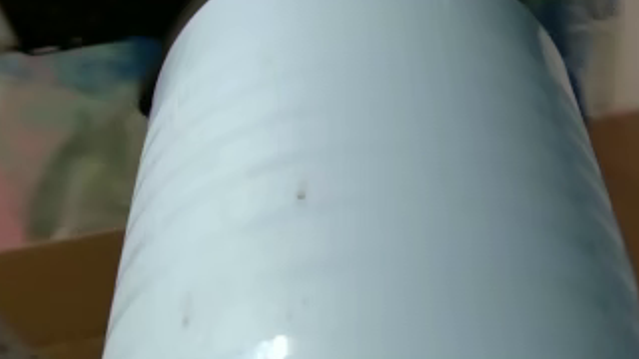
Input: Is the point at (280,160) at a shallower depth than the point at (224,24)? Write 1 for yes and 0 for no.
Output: 1
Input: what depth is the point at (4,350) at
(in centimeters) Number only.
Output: 44.3
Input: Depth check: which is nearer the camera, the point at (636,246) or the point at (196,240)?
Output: point at (196,240)
